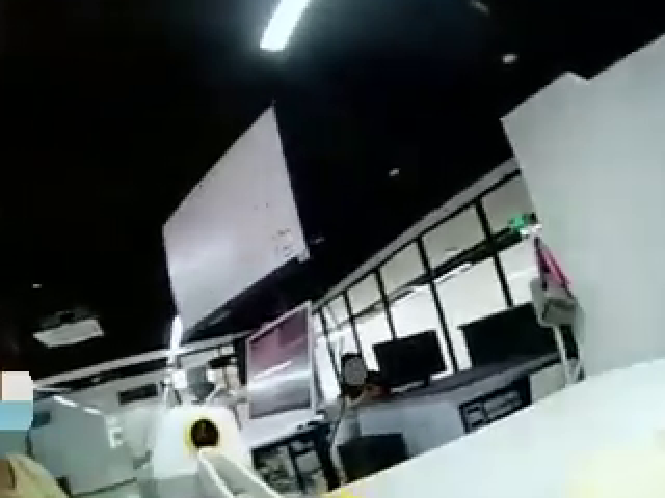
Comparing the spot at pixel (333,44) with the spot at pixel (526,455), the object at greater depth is the spot at pixel (333,44).
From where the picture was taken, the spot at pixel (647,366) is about 92 cm away.
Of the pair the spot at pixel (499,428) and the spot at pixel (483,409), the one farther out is the spot at pixel (483,409).
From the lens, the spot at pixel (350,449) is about 239 cm away.
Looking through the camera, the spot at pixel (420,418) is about 231 cm away.
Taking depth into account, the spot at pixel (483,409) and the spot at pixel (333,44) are 216 cm apart.
